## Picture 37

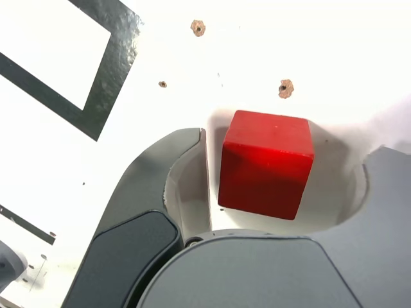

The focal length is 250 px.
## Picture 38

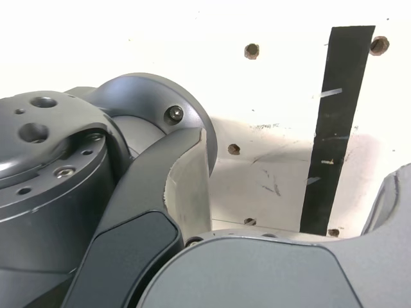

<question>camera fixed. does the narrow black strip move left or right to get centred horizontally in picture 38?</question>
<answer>left</answer>
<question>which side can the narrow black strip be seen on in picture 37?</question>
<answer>left</answer>
